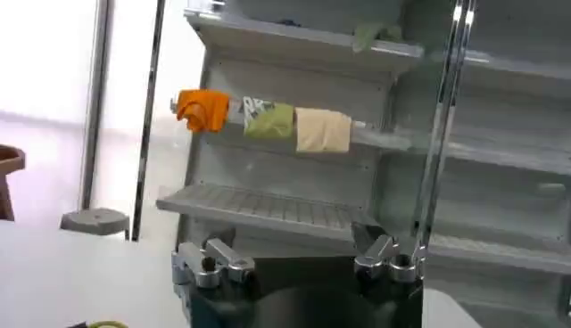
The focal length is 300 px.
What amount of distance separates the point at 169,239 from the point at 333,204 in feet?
2.648

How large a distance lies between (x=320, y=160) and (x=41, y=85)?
1.700 metres

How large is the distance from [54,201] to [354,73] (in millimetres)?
1910

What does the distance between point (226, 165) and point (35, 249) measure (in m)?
0.993

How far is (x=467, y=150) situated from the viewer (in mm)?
1033

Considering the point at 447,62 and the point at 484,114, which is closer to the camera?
the point at 447,62

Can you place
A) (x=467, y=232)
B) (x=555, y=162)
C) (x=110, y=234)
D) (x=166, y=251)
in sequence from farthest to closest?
(x=110, y=234), (x=467, y=232), (x=555, y=162), (x=166, y=251)

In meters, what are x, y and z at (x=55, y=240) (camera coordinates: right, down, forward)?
(-0.415, 0.125, 0.520)

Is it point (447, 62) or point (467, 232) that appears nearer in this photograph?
point (447, 62)

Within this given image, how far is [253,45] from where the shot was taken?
1.198 metres

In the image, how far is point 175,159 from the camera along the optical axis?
4.736ft

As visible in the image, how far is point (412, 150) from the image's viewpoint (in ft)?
3.492

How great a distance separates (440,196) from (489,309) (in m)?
0.596

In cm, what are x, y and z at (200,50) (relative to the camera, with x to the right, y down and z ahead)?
(-42.2, -56.7, 139.9)

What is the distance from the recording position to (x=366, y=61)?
116.8 cm

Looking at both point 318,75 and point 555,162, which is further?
point 318,75

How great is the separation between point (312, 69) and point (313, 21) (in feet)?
0.735

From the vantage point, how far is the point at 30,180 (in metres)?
1.793

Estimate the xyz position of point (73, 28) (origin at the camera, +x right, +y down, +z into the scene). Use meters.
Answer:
(-1.232, -0.810, 1.671)

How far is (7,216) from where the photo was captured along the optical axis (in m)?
1.339

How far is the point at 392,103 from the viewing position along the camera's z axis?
4.579 ft

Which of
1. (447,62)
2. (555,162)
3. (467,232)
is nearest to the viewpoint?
(447,62)

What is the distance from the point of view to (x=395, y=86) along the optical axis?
1373 millimetres
